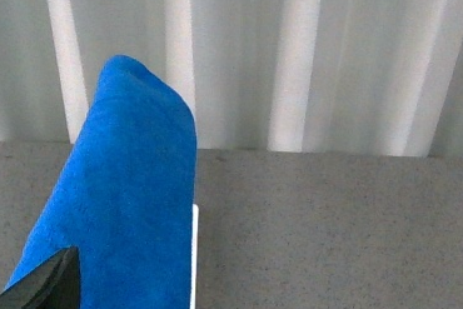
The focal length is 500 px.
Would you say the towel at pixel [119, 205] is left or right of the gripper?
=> Left, judging by the image.
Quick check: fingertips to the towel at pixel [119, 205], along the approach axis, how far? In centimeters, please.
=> 17.6 centimeters along the approach axis.
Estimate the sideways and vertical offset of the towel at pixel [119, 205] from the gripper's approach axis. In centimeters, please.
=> Move 7.9 centimeters left and 10.7 centimeters down.
